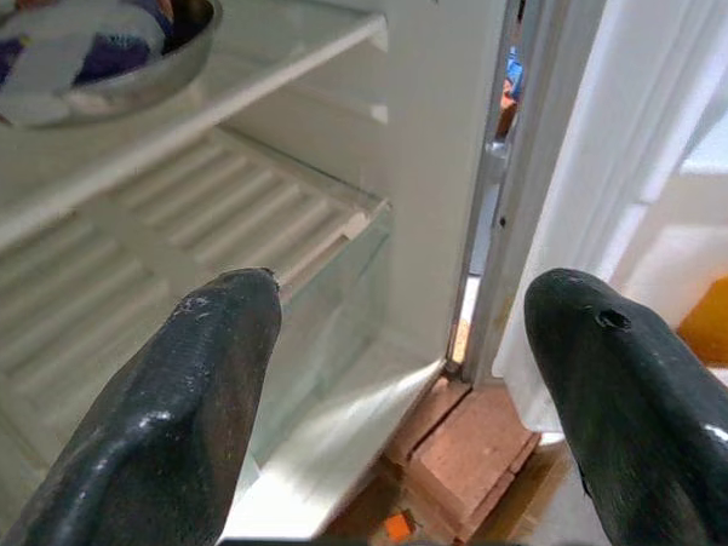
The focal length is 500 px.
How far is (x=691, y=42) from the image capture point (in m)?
0.224

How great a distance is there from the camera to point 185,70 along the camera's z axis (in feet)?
0.946

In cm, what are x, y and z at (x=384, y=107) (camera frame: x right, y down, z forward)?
(1.7, -13.9, 41.3)

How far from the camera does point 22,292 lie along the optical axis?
392 mm

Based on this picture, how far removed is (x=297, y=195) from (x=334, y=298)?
105 mm

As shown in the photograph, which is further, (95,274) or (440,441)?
(440,441)

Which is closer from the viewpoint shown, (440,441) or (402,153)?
(402,153)

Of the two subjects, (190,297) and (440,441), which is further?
(440,441)

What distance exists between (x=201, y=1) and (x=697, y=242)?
1.389ft

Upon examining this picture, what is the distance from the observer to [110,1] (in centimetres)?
30.0

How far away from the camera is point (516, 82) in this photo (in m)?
0.337

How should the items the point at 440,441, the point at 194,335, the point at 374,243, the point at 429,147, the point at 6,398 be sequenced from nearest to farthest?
the point at 194,335, the point at 6,398, the point at 429,147, the point at 374,243, the point at 440,441

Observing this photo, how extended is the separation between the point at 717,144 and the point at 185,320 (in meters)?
0.319

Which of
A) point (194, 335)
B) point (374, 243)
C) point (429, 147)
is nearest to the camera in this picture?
point (194, 335)

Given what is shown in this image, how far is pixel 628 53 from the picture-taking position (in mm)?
270

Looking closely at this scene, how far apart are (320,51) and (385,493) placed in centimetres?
63.8

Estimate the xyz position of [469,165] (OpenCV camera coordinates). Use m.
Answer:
(0.087, -0.089, 0.405)

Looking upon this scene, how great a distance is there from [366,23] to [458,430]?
478 millimetres

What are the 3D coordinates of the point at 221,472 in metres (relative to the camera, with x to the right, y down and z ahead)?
(-0.021, 0.029, 0.072)

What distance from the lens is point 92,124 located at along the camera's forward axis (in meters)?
0.258

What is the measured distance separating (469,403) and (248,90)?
490 millimetres

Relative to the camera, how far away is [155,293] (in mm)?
391

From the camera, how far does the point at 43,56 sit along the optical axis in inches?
10.33
